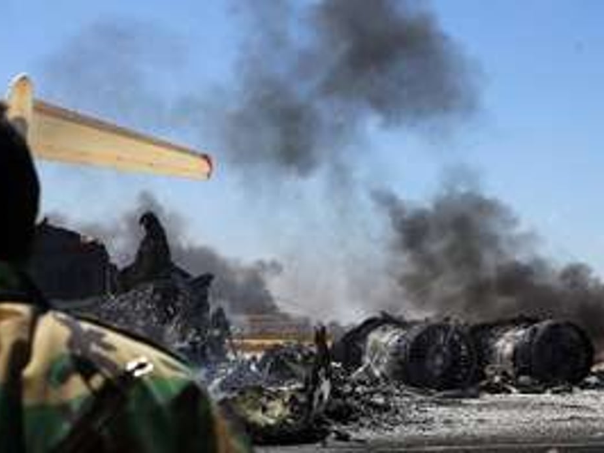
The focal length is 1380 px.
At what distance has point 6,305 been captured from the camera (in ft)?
6.29

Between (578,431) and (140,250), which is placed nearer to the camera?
(578,431)

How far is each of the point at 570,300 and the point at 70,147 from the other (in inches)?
1299

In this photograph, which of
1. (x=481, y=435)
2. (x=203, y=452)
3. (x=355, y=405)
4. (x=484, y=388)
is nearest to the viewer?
(x=203, y=452)

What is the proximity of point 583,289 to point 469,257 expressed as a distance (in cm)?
635

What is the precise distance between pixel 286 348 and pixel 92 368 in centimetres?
2675

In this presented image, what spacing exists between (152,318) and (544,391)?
9.84m

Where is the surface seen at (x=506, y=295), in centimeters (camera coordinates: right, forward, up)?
(760, 5100, -256)

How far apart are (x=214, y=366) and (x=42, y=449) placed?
21.9 metres

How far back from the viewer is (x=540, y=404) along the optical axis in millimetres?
24101

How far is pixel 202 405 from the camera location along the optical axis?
6.20 ft

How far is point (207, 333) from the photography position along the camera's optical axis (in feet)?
76.4

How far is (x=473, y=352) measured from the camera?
3025 centimetres

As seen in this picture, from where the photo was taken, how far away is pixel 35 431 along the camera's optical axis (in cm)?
180

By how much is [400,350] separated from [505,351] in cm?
275

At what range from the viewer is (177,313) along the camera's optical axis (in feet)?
74.8

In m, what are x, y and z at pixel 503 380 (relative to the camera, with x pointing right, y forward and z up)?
(4.34, 29.49, -3.32)

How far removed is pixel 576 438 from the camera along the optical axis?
54.8 feet

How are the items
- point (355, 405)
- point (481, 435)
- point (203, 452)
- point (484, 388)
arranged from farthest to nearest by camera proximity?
point (484, 388) → point (355, 405) → point (481, 435) → point (203, 452)

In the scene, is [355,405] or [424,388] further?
[424,388]

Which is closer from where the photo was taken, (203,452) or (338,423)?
(203,452)

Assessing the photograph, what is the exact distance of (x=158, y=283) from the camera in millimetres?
23042

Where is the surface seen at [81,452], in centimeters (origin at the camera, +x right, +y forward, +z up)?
(-29, 181, -30)
